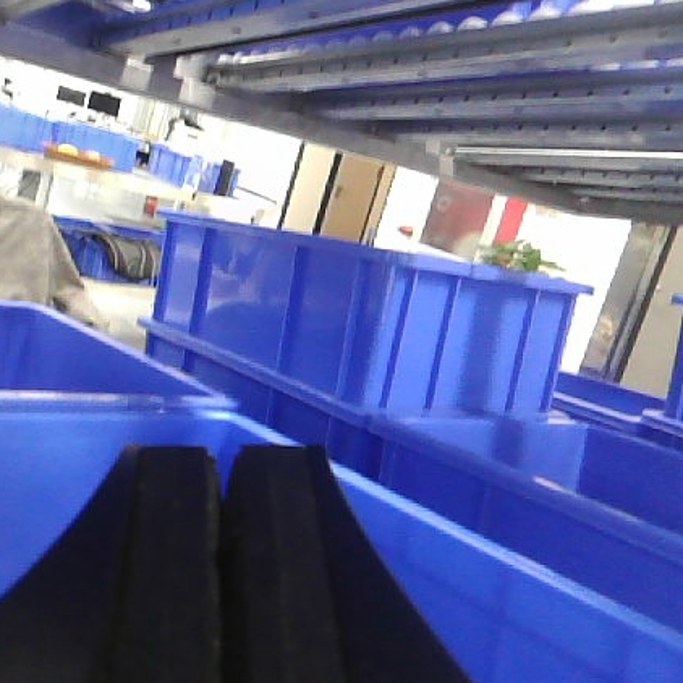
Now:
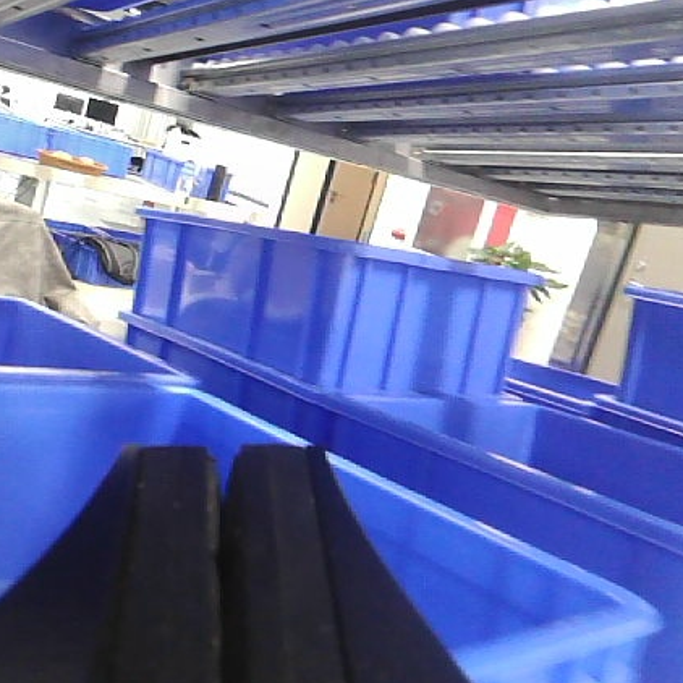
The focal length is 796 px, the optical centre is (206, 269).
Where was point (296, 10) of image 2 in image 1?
out of view
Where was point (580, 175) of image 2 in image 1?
[618, 176]
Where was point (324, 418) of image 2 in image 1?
[367, 442]
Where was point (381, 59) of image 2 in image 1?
[431, 52]
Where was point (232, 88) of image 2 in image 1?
[262, 83]
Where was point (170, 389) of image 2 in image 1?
[209, 414]
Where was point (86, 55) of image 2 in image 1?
[109, 48]
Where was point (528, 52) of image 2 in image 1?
[605, 45]
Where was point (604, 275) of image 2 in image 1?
[637, 280]
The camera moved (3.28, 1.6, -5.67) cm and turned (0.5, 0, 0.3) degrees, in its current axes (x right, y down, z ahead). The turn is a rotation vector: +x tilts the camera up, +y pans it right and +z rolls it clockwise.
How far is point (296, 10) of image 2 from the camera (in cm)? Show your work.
Same point in image 1: out of view, so can't triangulate
Depth by eye: about 62.9 cm
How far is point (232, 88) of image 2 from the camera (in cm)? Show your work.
Same point in image 1: (262, 83)
Lens distortion: small
With the camera's turn undone = (262, 83) rotated by (-0.5, 0, -0.3) degrees = (261, 90)
Parallax in x = 261 - 232 = 29 px
Pixels from centre = 261 - 206 = 55 px
Depth = (focal length * move right - pixels from centre * move ahead) / parallax = (796 * 3.28 - 55 * (-5.67)) / 29 = (2610.88 - (-311.85)) / 29 = 2922.73 / 29 = 100.8 cm
